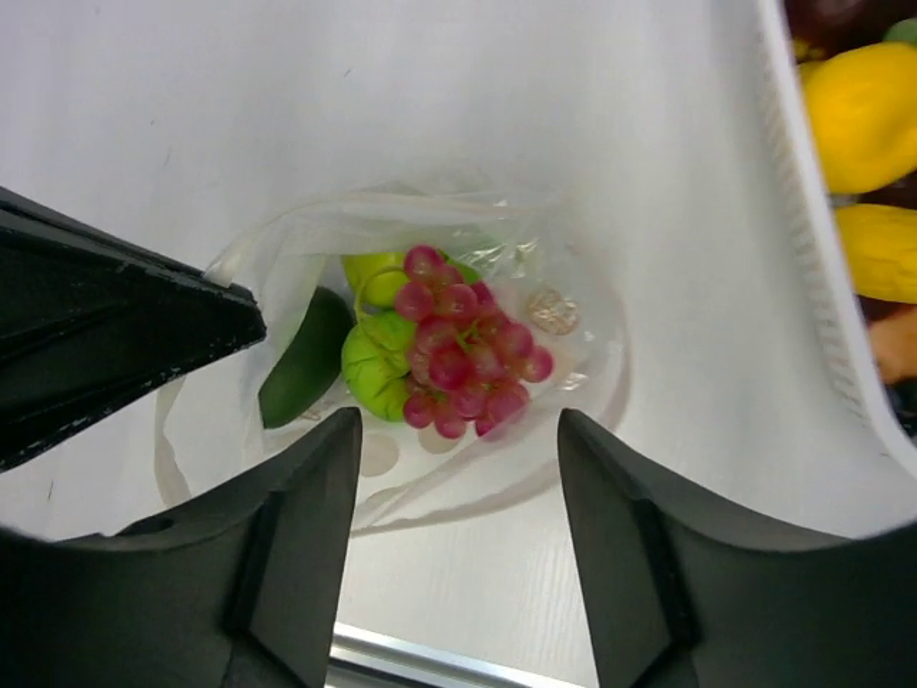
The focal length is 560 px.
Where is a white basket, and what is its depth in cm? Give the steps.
Pixel: (810, 218)
Edge pixels: (758, 30), (884, 450)
Size in the image = √((884 - 758)² + (450 - 30)²) = 438 px
True size ≈ 22.5 cm
Distance = focal length × true size / size in the image = 560 × 22.5 / 438 = 28.8 cm
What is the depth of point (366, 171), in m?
0.403
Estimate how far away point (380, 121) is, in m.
0.402
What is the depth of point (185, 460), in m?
0.419
